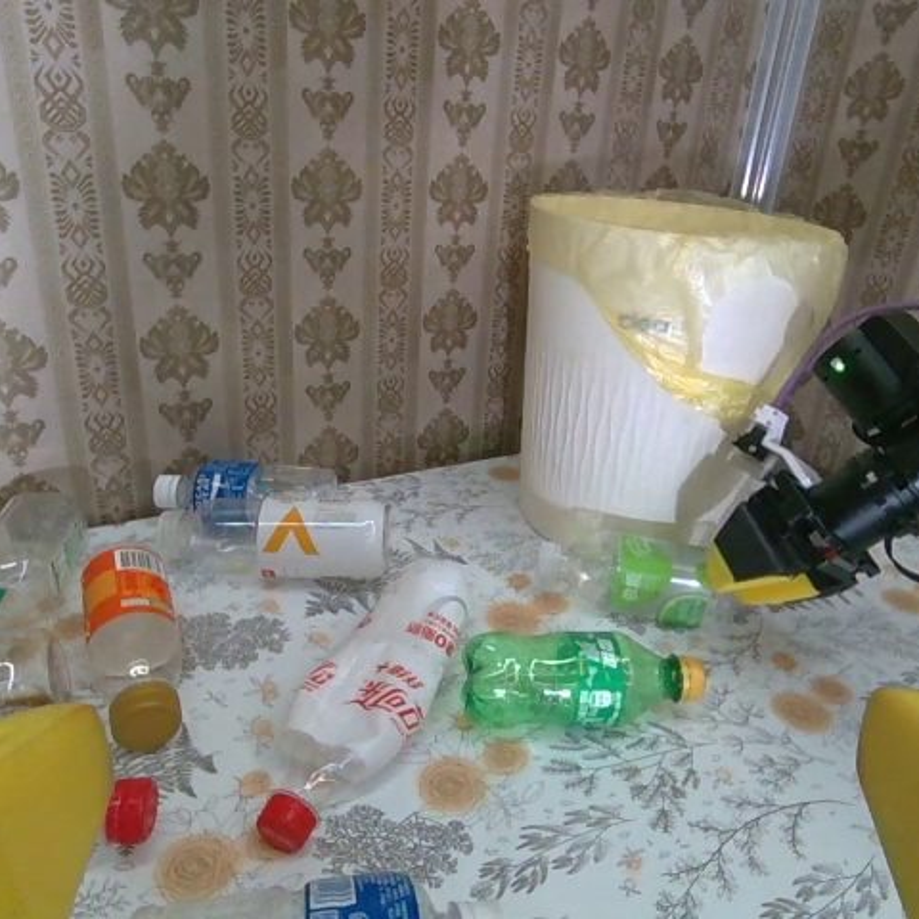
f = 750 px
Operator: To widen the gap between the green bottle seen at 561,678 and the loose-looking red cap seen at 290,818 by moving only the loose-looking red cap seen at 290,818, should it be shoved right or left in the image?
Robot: Left.
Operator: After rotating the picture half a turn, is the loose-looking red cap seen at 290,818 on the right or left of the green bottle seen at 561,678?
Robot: Right.
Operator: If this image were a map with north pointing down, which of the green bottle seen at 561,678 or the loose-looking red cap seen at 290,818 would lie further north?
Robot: The loose-looking red cap.
